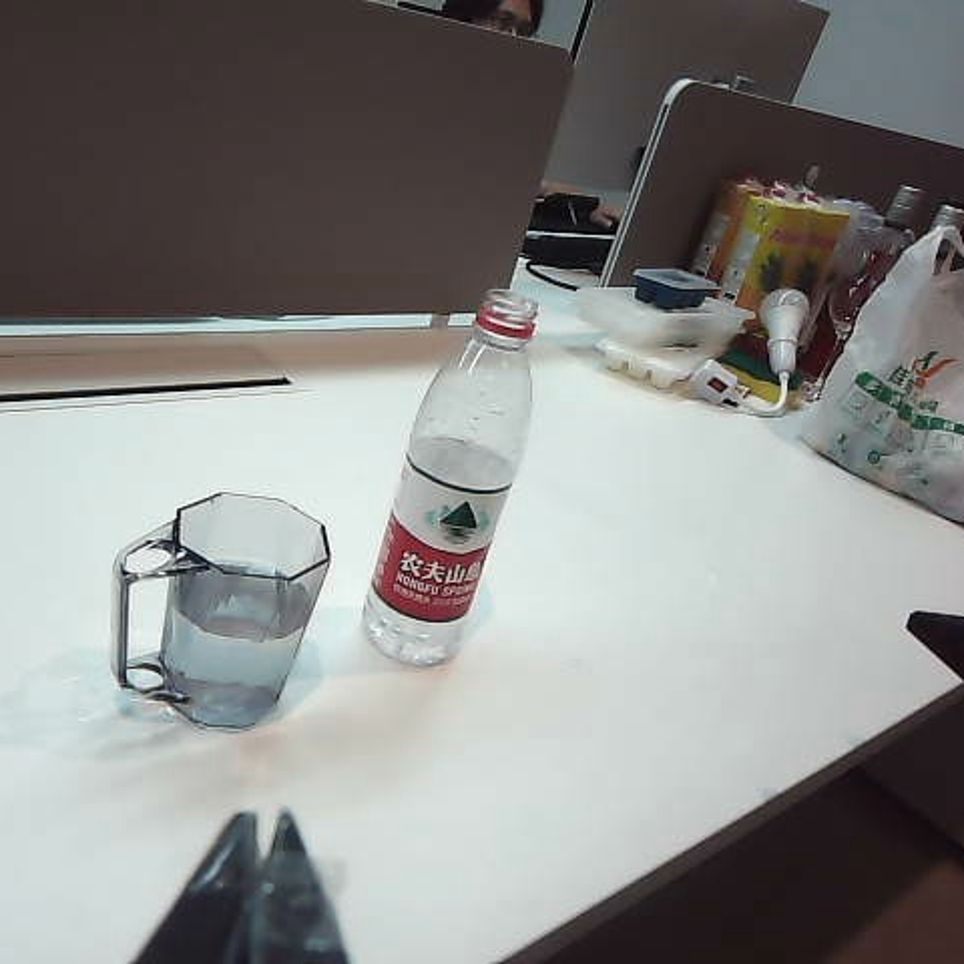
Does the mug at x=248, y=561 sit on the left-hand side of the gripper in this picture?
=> yes
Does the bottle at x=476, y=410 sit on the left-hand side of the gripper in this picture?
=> no
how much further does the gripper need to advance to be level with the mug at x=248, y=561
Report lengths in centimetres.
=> 33.8 centimetres
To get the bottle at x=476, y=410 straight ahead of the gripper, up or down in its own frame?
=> down
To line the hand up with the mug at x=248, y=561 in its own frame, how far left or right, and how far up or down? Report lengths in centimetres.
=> left by 5.0 centimetres, down by 19.1 centimetres
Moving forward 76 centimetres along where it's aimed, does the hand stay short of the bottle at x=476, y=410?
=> no
